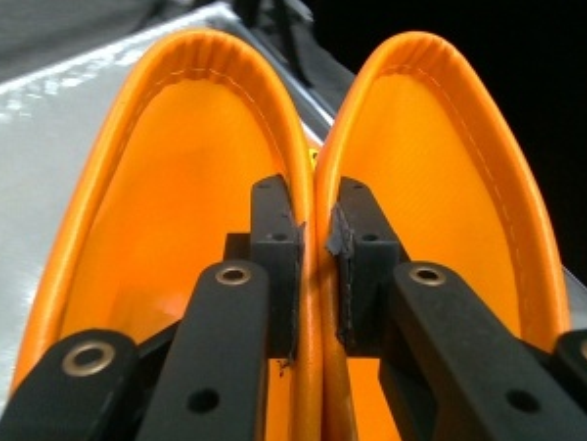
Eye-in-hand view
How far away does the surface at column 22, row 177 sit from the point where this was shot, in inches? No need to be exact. Approximately 12 inches.
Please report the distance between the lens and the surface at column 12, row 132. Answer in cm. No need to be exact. Close to 33 centimetres.
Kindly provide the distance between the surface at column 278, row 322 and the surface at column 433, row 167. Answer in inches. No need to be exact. roughly 5 inches
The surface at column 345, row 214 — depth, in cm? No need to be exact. Its depth is about 10 centimetres.
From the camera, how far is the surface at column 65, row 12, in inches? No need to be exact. Roughly 53 inches from the viewpoint.
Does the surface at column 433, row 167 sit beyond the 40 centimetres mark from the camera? Nope.
